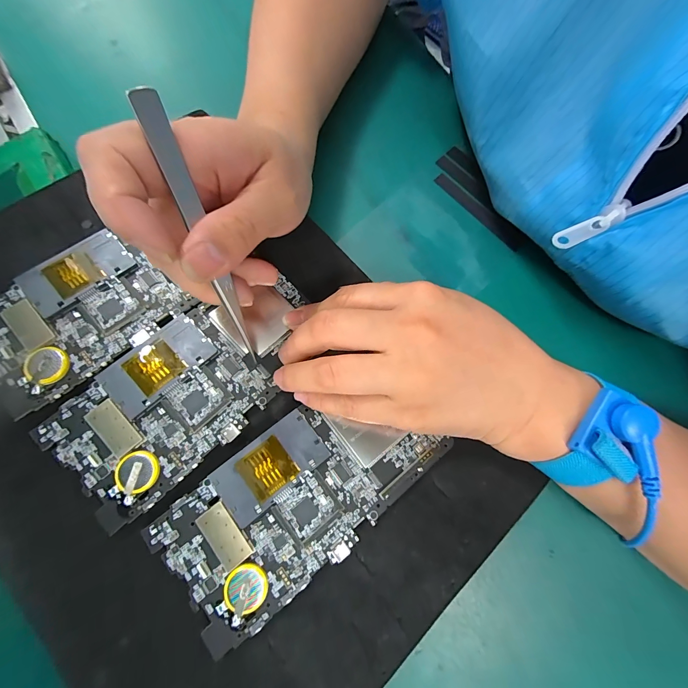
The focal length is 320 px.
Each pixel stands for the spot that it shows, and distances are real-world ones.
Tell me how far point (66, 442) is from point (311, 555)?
138mm

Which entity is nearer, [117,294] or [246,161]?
[246,161]

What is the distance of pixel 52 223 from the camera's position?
0.209 meters

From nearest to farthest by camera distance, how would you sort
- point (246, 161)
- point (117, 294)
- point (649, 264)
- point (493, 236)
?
point (246, 161) < point (649, 264) < point (117, 294) < point (493, 236)

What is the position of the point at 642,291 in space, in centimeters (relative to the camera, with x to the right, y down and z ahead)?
(16.0, -2.8, 17.4)

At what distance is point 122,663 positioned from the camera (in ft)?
0.496

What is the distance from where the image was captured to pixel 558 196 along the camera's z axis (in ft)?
0.588

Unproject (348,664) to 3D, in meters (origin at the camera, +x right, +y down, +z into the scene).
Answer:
(0.002, 0.158, 0.160)

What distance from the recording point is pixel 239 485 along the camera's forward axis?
167mm

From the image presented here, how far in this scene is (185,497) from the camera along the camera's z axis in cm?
16.7

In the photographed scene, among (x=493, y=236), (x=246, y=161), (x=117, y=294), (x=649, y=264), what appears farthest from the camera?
(x=493, y=236)

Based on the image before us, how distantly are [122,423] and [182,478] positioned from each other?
0.043 meters

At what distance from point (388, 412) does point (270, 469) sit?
2.81 inches

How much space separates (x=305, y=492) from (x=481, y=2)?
274mm

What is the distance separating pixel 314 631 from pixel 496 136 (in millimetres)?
293

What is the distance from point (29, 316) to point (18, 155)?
140 millimetres

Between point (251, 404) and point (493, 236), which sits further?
point (493, 236)

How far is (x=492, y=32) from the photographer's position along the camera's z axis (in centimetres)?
17.2

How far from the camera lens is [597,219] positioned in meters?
0.157

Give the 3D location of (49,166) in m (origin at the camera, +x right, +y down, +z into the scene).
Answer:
(-0.209, -0.126, 0.230)

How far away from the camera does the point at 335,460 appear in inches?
7.09

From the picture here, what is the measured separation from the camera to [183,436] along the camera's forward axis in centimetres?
17.5
